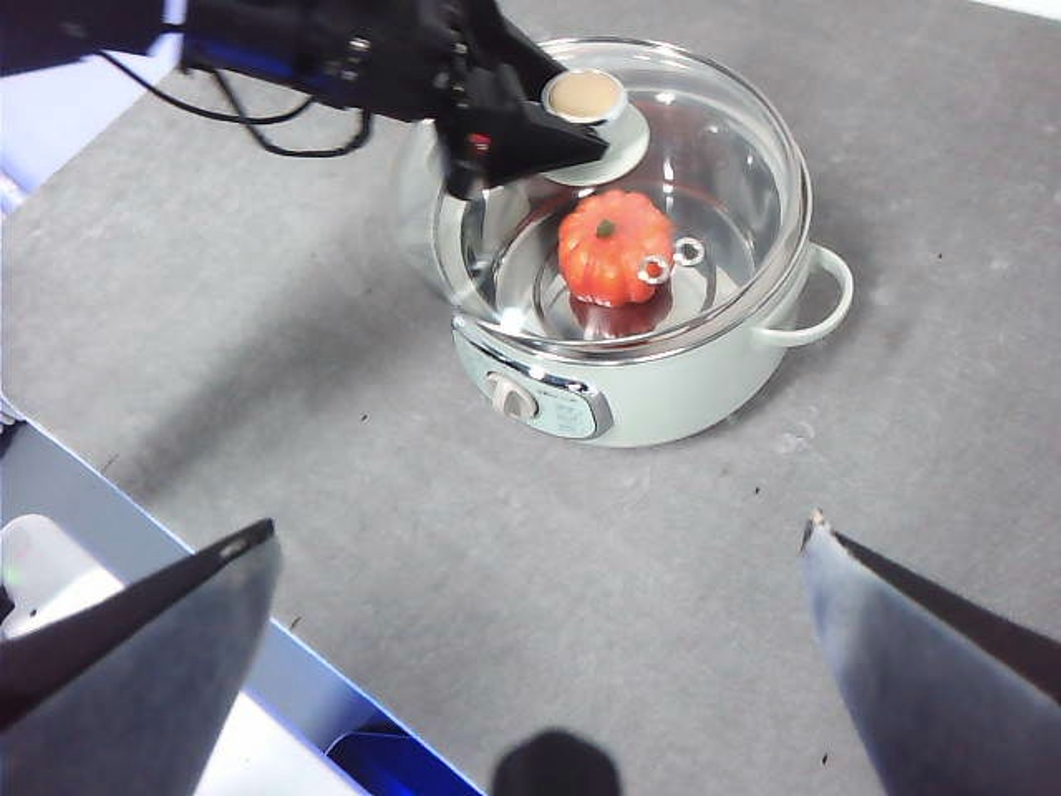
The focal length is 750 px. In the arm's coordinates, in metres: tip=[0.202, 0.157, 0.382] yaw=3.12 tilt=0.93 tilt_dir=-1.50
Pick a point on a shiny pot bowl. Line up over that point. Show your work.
Shiny pot bowl: at (635, 373)
Going straight down, the gripper lands at: (610, 762)
Offset right in the image ≈ 0.025 m
Offset up in the image ≈ 0.184 m
Image right, in the arm's axes = (cos(yaw), sin(yaw)) = (cos(3.12), sin(3.12)) = (-1.000, 0.022)
Image up, in the arm's axes = (-sin(yaw), cos(yaw)) = (-0.022, -1.000)
Move = offset right · image right + offset up · image up = 0.025 · (-1.000, 0.022) + 0.184 · (-0.022, -1.000) = (-0.029, -0.183) m
Goal = tip + move = (0.202, 0.157) + (-0.029, -0.183) = (0.173, -0.026) m
Distance to move = √((-0.029)² + (-0.183)²) = 0.185 m
Lined up before moving (within 0.02 m)? 0.185 ≥ 0.02, so no
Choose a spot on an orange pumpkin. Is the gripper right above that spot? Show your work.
Orange pumpkin: at (617, 228)
Going straight down, the gripper lands at: (610, 762)
Offset right in the image ≈ 0.019 m
Offset up in the image ≈ 0.294 m
Image right, in the arm's axes = (cos(yaw), sin(yaw)) = (cos(3.12), sin(3.12)) = (-1.000, 0.022)
Image up, in the arm's axes = (-sin(yaw), cos(yaw)) = (-0.022, -1.000)
Move = offset right · image right + offset up · image up = 0.019 · (-1.000, 0.022) + 0.294 · (-0.022, -1.000) = (-0.025, -0.294) m
Goal = tip + move = (0.202, 0.157) + (-0.025, -0.294) = (0.177, -0.137) m
Distance to move = √((-0.025)² + (-0.294)²) = 0.295 m
Lined up (within 0.02 m)? 0.295 ≥ 0.02, so no
